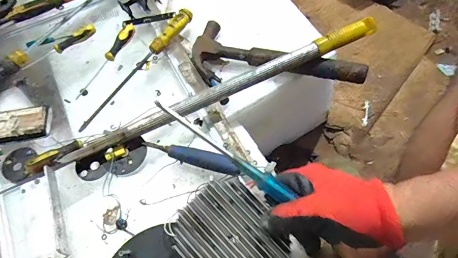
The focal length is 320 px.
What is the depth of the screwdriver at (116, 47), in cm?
59.2
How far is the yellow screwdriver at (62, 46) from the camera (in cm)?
61.6
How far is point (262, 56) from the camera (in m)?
0.532
